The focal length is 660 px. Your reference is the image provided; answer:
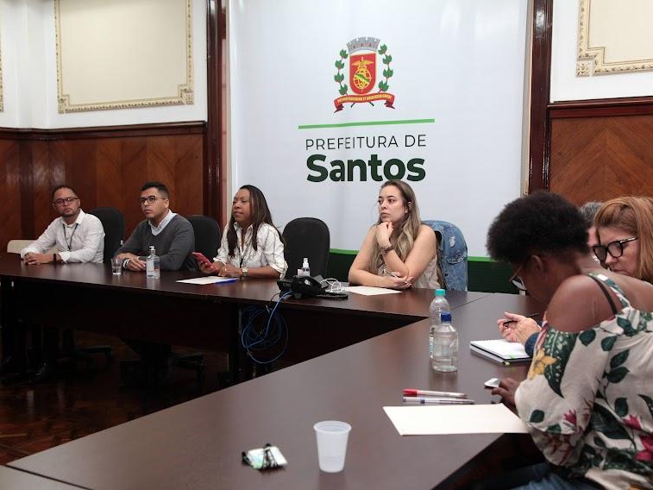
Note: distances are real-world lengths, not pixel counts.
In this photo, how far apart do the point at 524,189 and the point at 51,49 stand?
15.9 feet

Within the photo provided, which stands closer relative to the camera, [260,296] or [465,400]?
[465,400]

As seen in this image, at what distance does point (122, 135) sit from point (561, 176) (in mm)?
3966

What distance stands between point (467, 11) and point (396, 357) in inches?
132

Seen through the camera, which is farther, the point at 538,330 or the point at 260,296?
the point at 260,296

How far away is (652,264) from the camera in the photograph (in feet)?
5.84

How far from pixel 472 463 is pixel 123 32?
5879 millimetres

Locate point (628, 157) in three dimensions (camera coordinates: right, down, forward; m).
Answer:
(1.96, -0.57, 4.29)

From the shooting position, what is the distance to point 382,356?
79.9 inches

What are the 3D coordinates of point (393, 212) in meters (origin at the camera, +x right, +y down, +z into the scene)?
(0.37, -0.18, 3.61)

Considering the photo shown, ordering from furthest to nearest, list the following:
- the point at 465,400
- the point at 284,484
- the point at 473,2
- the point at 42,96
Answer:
the point at 42,96 → the point at 473,2 → the point at 465,400 → the point at 284,484

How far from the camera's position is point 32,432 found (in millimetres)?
3437

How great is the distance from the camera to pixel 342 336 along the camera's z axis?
9.85ft

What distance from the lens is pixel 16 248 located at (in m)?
5.98

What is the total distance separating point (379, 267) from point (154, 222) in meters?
1.78

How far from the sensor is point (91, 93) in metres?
6.38

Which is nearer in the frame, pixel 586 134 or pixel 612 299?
pixel 612 299

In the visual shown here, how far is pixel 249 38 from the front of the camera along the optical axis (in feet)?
18.2

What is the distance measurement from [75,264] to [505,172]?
3.10 m

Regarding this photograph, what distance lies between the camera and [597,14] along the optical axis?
4.27m

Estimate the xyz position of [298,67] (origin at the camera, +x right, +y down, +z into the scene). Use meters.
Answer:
(-0.22, -1.43, 5.33)

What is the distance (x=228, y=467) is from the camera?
120 centimetres

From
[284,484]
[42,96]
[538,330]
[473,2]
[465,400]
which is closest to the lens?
[284,484]
